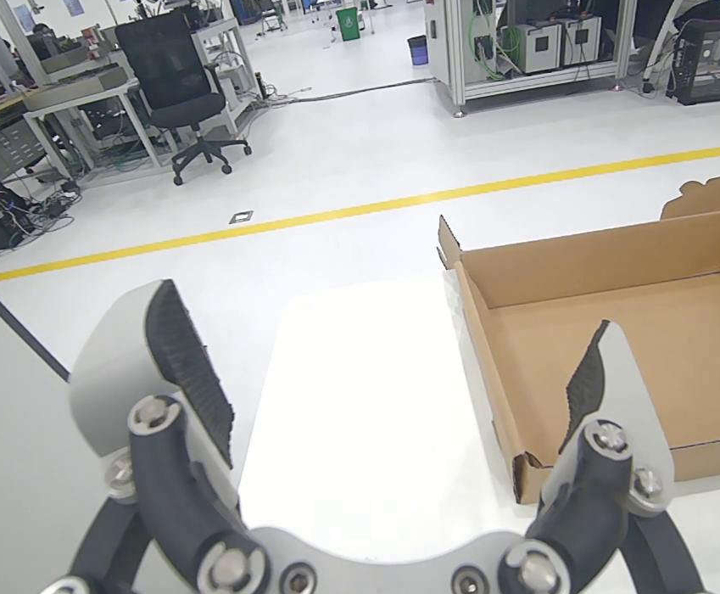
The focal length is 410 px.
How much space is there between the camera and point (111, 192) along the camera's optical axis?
317.2cm

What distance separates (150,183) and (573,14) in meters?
3.400

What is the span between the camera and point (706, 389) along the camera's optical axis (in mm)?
301

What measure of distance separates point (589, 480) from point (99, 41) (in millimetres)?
4552

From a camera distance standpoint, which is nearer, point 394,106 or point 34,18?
point 394,106

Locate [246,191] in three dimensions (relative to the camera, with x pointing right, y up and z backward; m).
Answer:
(-0.743, 0.691, -2.693)

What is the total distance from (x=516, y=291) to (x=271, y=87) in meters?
4.881

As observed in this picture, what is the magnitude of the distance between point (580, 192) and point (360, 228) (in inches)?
42.82

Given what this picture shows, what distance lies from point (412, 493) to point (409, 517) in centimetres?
1.7

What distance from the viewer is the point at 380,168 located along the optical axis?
253.5 centimetres

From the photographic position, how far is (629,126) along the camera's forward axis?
2.330 metres

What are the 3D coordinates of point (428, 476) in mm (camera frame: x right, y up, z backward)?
(52, -137, -305)

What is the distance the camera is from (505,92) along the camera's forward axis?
288.5 centimetres

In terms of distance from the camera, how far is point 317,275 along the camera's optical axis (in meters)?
1.814

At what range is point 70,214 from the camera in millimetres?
2992

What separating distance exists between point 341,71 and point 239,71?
3.866ft

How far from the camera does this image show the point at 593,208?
179.4 cm

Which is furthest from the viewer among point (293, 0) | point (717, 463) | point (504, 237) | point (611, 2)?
point (293, 0)

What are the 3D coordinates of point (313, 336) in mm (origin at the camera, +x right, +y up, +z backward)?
(-51, -44, -452)

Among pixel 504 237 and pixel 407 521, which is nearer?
pixel 407 521

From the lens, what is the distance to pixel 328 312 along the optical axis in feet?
1.568

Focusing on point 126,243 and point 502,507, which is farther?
point 126,243

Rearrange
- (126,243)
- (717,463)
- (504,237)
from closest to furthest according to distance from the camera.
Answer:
(717,463) → (504,237) → (126,243)
